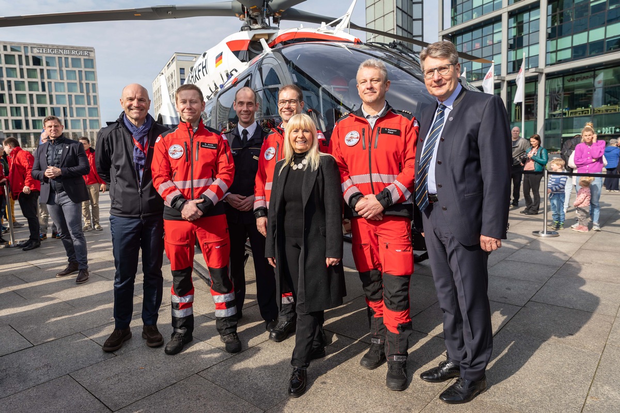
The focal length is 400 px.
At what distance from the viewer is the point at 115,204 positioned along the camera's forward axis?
125 inches

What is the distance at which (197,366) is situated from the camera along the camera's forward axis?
278cm

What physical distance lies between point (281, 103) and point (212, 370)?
78.7 inches

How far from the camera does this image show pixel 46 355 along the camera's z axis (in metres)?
3.00

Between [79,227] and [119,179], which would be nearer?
[119,179]

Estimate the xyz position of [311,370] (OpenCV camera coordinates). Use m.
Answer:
(0.01, 1.11, 2.70)

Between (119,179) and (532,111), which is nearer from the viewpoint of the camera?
(119,179)

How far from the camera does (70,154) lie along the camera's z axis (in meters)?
5.26

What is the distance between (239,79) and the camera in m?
5.27

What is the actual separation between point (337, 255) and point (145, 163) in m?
1.72

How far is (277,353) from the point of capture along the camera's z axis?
2943 mm

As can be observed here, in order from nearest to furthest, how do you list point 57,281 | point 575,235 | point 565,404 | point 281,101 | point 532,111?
point 565,404 < point 281,101 < point 57,281 < point 575,235 < point 532,111

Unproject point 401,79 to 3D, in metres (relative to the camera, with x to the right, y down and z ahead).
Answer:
(0.88, -1.22, 3.86)

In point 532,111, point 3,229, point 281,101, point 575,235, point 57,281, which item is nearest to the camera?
point 281,101

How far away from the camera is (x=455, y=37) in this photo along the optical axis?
31.5 metres

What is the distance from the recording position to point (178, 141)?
9.97 feet

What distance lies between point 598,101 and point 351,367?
27.8 m

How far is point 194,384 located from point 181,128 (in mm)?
1820

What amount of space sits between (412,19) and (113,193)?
40.6m

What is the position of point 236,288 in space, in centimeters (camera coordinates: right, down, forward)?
(-65, 73, 357)

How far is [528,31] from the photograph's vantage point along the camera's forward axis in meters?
26.7

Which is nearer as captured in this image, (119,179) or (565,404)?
(565,404)

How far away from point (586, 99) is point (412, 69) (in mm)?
25986
